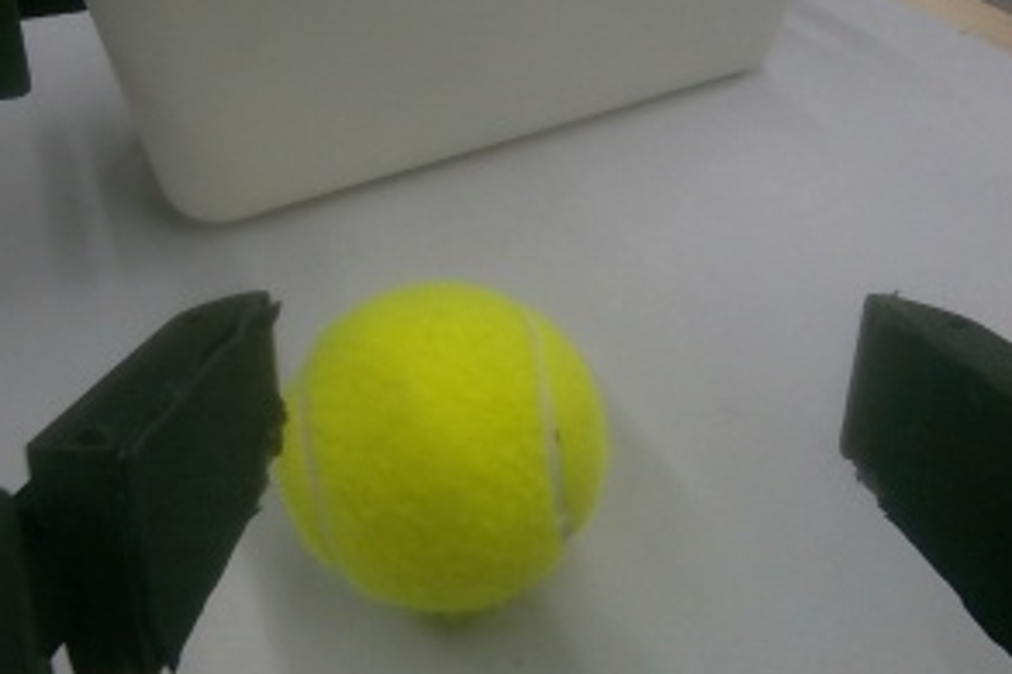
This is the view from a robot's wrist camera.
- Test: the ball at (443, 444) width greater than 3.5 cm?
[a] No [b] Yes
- [b]
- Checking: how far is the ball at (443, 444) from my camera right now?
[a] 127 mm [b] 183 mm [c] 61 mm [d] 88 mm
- [a]
